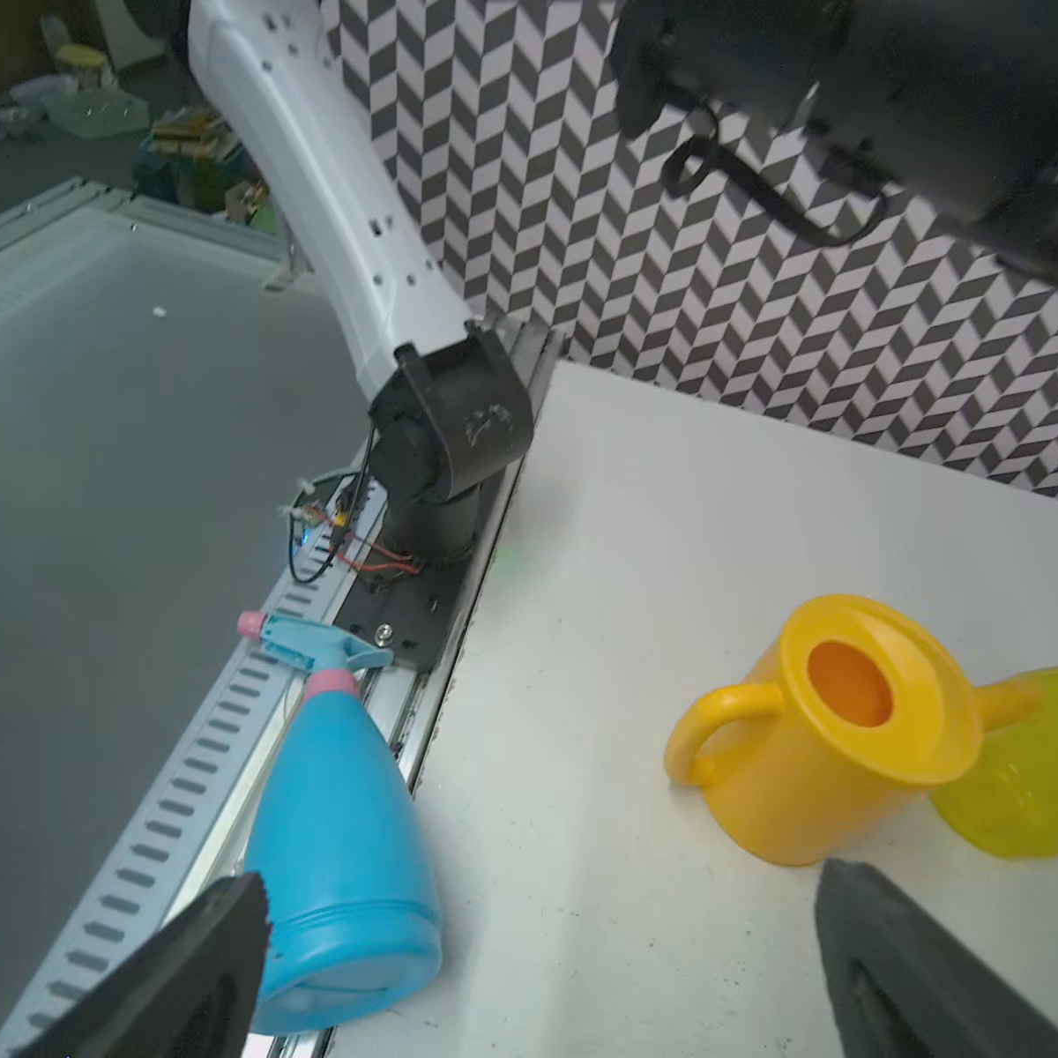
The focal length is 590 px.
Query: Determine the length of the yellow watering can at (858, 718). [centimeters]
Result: 14.3 cm
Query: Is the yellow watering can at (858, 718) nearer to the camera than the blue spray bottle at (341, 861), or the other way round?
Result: The blue spray bottle
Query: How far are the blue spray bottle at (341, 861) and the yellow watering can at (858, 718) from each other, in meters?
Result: 0.254 m
